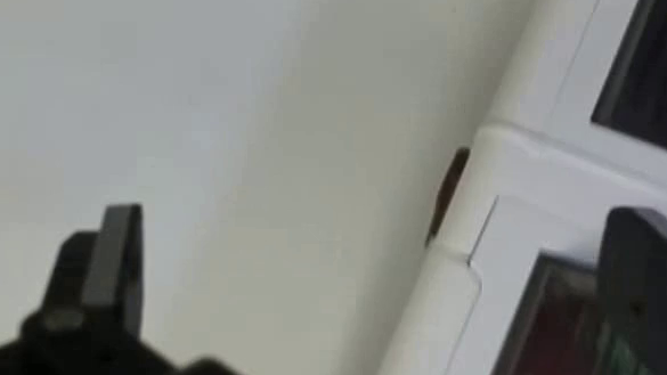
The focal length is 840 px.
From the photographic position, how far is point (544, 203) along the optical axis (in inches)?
15.02

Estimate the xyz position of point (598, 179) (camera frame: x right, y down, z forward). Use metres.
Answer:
(0.113, -0.004, 0.384)

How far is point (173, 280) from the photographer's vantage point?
2.067 ft

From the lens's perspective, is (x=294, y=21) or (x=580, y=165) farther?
(x=294, y=21)

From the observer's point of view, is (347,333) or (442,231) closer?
(442,231)

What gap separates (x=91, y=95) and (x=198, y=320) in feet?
0.699

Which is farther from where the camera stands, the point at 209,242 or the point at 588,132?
the point at 209,242

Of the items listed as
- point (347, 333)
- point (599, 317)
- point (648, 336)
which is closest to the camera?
point (648, 336)

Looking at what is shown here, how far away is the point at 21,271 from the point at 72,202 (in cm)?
6.7

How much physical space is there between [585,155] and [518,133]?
0.096ft

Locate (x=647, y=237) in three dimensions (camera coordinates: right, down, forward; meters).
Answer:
(0.054, 0.008, 0.156)

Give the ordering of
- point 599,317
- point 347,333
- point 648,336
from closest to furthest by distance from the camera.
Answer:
point 648,336
point 599,317
point 347,333

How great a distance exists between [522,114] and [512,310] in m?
0.088

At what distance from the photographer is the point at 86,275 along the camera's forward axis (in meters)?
0.130

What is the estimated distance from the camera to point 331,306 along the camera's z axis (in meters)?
0.619

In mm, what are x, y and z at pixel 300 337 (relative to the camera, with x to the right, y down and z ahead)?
(-25, 108, 612)

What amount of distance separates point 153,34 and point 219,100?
0.087m

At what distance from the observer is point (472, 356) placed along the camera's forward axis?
1.197 feet

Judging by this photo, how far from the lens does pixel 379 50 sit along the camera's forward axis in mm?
683

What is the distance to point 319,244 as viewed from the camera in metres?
0.633

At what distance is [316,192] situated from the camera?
648mm

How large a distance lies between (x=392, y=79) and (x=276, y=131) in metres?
0.101

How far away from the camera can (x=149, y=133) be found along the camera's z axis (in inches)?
26.29
